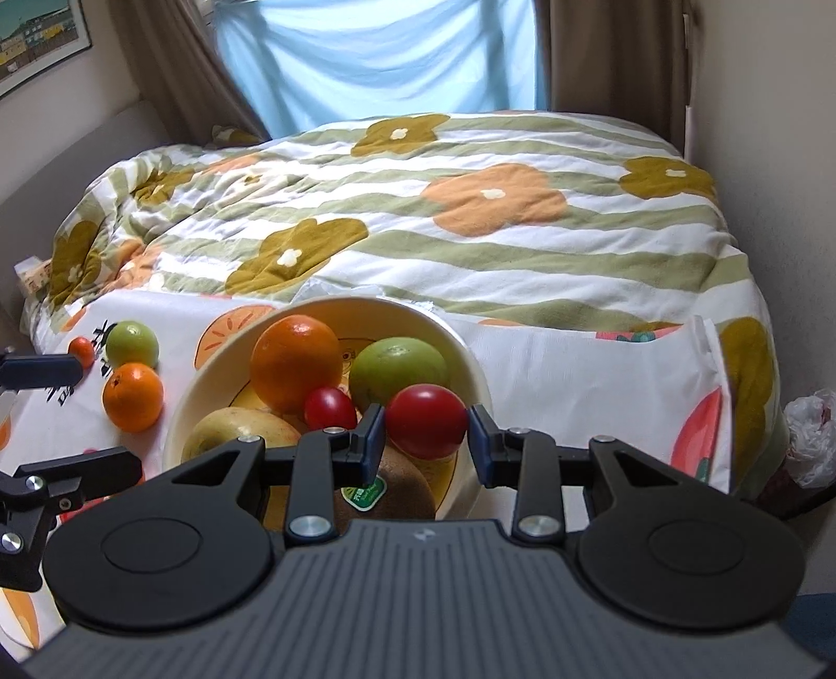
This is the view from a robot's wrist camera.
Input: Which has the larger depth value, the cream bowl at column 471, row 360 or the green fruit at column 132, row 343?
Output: green fruit
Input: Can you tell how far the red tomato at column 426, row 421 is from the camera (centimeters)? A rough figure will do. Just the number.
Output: 13
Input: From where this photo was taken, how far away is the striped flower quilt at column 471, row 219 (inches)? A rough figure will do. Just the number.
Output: 27
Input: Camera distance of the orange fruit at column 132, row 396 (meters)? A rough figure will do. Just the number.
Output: 0.23
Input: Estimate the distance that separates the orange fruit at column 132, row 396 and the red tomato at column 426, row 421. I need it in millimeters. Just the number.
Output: 246
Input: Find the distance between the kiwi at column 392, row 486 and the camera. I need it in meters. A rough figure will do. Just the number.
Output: 0.16
